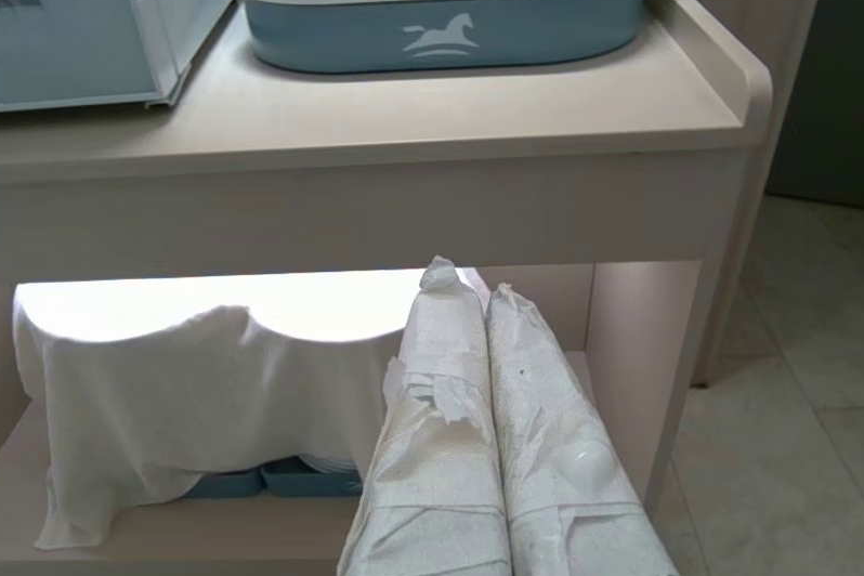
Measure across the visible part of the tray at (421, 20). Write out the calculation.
Actual size ≈ 31.4 cm
Edge pixels: (249, 20), (642, 20)
Size in the image = 642 − 249 = 393 px
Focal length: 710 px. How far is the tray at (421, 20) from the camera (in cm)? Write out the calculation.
Distance = focal length × actual size ÷ size in the image = 710 × 31.4 ÷ 393 = 56.7 cm
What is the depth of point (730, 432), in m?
1.408
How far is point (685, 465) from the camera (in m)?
1.349
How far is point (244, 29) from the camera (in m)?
0.649
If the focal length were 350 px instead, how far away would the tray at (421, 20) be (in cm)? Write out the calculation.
Distance = focal length × actual size ÷ size in the image = 350 × 31.4 ÷ 393 = 28.0 cm
